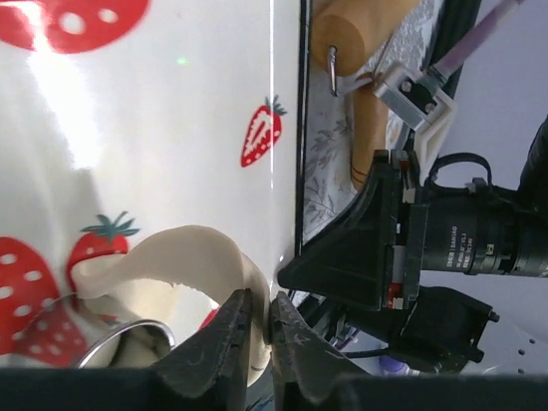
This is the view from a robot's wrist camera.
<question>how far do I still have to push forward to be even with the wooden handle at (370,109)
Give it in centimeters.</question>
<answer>21.1 cm</answer>
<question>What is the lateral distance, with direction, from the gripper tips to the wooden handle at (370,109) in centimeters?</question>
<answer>right 8.3 cm</answer>
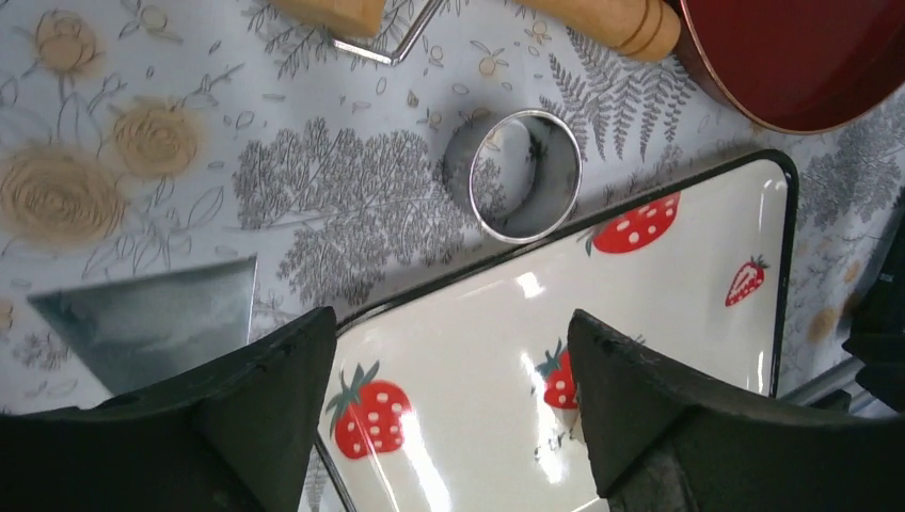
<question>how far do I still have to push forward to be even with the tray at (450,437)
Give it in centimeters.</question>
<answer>1.6 cm</answer>
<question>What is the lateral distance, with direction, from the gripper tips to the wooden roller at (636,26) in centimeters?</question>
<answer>right 8.8 cm</answer>
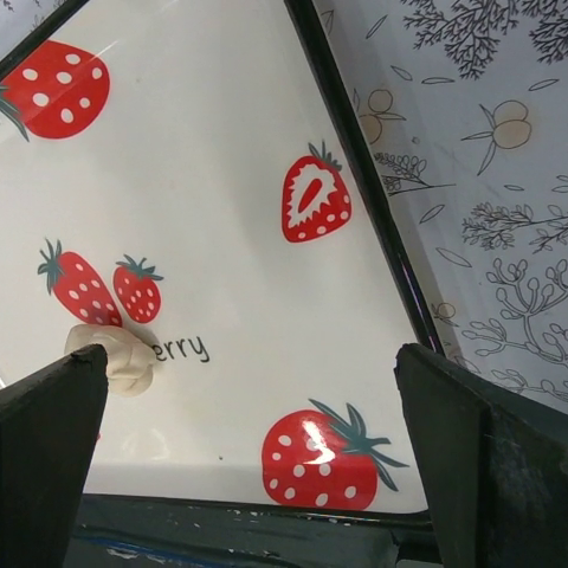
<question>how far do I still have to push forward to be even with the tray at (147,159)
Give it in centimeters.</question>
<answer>11.2 cm</answer>
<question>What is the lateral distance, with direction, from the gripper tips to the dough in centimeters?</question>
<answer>left 6.6 cm</answer>
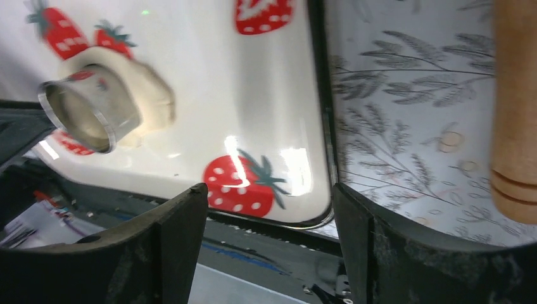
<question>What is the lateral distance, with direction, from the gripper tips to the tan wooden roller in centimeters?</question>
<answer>right 10.3 cm</answer>
